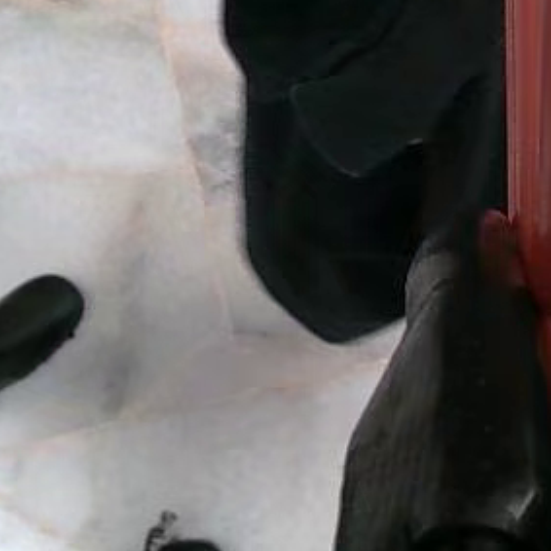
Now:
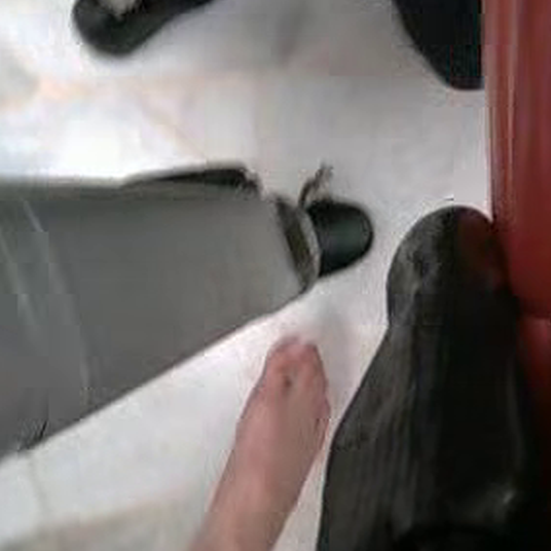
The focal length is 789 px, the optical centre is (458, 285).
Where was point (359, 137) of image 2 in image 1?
[199, 472]
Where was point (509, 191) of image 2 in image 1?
on the gripper
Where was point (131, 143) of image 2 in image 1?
out of view
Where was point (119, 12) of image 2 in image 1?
out of view
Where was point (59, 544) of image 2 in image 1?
out of view
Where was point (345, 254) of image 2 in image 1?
out of view
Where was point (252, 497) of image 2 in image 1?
out of view
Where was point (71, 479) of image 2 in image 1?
out of view
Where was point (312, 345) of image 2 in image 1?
out of view
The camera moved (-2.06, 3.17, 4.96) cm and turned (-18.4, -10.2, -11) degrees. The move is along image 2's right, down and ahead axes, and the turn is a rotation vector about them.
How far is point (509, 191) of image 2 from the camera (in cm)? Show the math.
Same point in image 1: it moves with the camera, so can't triangulate
Depth ≈ 7.1 cm
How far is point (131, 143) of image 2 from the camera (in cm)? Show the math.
Same point in image 1: out of view, so can't triangulate
Depth ≈ 72.9 cm
